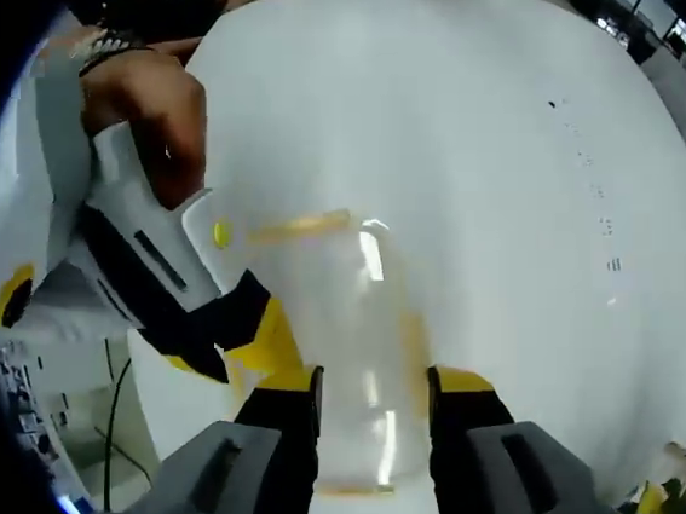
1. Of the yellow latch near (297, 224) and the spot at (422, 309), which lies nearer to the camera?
spot at (422, 309)
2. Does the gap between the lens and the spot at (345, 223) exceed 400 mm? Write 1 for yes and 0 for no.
0
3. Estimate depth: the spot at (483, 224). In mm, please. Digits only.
190
